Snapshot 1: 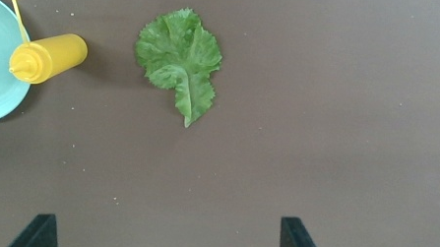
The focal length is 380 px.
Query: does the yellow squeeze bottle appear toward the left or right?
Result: Left
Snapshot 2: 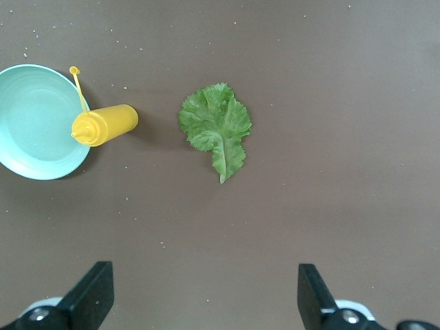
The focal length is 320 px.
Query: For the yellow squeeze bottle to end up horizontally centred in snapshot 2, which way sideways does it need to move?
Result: Right
